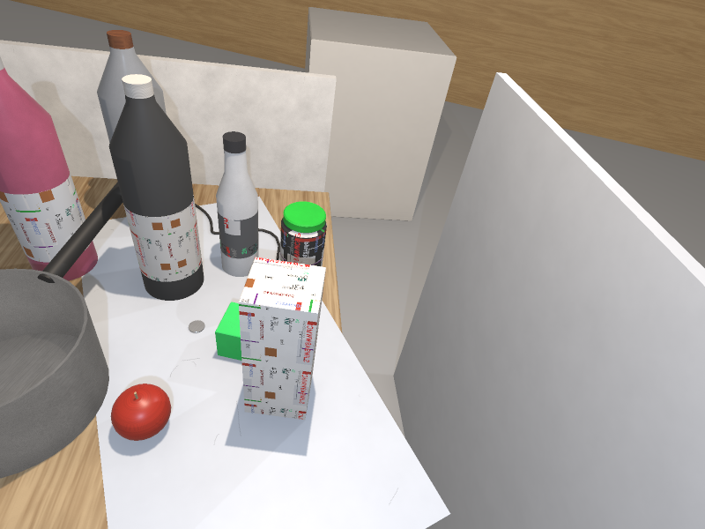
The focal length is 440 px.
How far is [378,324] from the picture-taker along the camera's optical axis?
162.1 cm

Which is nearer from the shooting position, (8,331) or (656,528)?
(656,528)

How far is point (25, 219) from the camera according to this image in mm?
575

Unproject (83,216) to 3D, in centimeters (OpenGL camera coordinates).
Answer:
(-39.7, 7.1, -64.1)

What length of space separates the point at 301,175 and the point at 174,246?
0.586 m

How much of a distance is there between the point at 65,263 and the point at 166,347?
16.3 centimetres

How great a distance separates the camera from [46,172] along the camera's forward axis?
553 mm

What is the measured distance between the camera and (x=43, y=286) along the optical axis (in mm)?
527

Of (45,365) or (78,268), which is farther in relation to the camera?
(78,268)

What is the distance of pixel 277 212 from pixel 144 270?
302 mm

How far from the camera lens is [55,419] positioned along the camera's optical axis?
449mm

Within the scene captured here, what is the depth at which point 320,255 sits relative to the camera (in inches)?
26.58

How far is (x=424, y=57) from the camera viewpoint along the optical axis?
1634mm

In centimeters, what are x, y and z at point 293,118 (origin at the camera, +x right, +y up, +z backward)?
(-14.0, 34.4, -102.6)

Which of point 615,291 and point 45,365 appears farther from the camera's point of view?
point 45,365

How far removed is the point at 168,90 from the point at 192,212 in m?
0.513

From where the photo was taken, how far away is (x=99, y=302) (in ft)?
2.082
